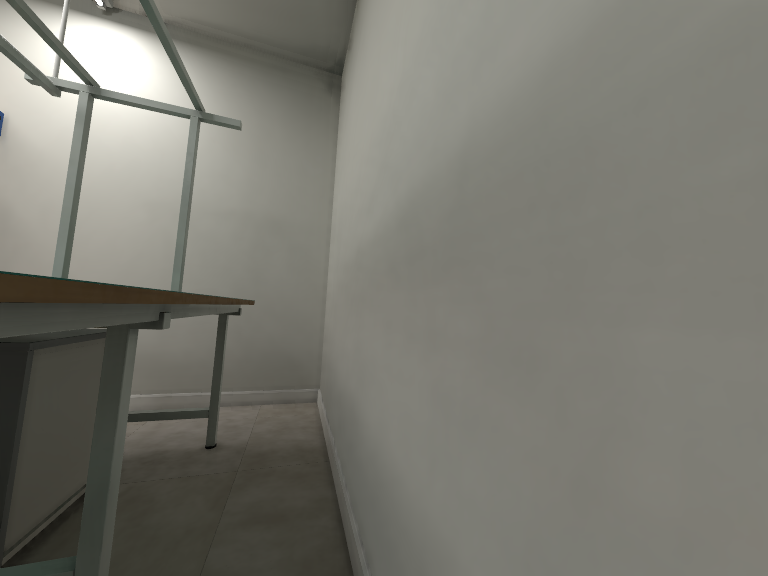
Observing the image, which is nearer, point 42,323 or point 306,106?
point 42,323

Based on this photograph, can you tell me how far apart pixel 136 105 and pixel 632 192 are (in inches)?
74.17

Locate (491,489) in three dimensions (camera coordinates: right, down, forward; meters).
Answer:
(0.119, 0.223, 0.305)

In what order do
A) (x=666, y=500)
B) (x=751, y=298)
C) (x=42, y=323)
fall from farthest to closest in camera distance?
(x=42, y=323), (x=666, y=500), (x=751, y=298)

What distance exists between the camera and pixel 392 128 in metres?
0.780

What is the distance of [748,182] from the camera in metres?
0.144

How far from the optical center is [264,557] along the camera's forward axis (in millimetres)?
801

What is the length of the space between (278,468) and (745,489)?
1465 millimetres

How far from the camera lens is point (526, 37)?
306 millimetres

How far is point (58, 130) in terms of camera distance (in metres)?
1.757

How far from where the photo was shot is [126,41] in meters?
1.896

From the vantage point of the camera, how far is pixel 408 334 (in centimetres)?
55.9

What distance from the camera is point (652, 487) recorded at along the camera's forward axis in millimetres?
172

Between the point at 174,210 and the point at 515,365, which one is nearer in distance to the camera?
the point at 515,365

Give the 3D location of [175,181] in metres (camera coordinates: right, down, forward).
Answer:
(-1.463, -0.747, 1.934)

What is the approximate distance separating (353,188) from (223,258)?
1.237 meters

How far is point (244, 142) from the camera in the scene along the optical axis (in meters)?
2.086

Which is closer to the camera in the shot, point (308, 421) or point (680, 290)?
point (680, 290)

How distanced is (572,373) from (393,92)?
0.864m

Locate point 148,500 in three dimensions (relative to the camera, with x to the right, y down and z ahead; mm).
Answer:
(-855, 772, 1001)

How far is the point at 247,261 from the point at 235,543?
1645 mm

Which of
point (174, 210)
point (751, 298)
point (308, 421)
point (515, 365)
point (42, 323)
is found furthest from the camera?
point (174, 210)

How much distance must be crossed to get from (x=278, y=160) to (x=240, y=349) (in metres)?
1.465
